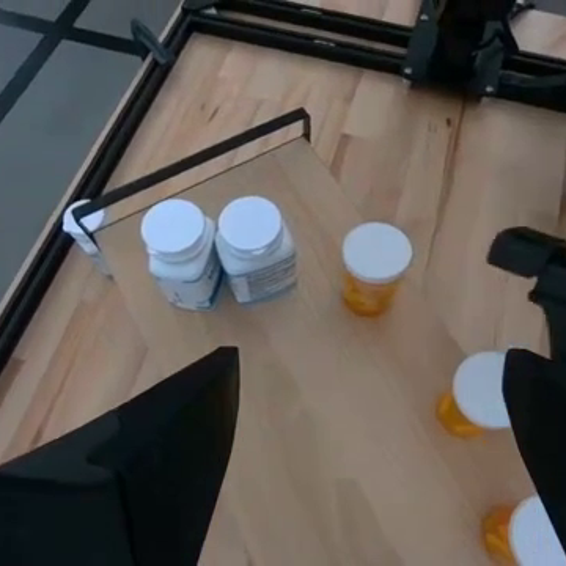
Which side of the frame should the white bottle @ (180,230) be slid toward to align with the gripper? Answer: right
To reach the white cap @ (374,246), does the white bottle need to go left or right, judging by the image? Answer: right
